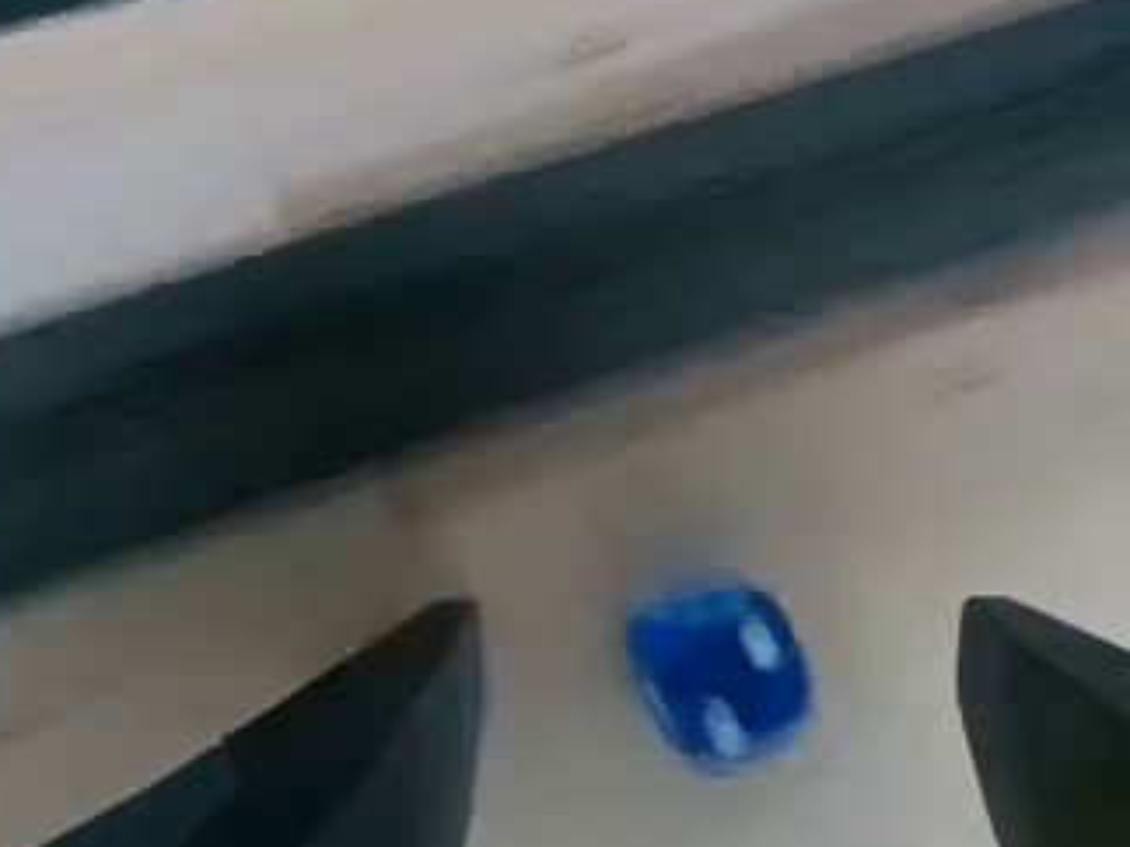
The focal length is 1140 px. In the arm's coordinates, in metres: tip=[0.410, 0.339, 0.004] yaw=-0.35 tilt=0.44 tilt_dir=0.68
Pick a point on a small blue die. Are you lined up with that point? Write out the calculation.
Small blue die: pixel (722, 670)
Where the gripper would land: (737, 646)
Error right in the picture ≈ -0.002 m
Error up in the picture ≈ -0.002 m
Picture right, in the arm's axes = (cos(yaw), sin(yaw)) = (cos(-0.35), sin(-0.35)) = (0.939, -0.343)
Picture up, in the arm's axes = (-sin(yaw), cos(yaw)) = (0.343, 0.939)
Move = error right × picture right + error up × picture up = -0.002 × (0.939, -0.343) + (-0.002) × (0.343, 0.939) = (-0.003, -0.001) m
New position = tip + move = (0.410, 0.339) + (-0.003, -0.001) = (0.407, 0.338) m
Distance to move = √((-0.003)² + (-0.001)²) = 0.003 m
Lined up (within 0.02 m)? 0.003 < 0.02, so yes
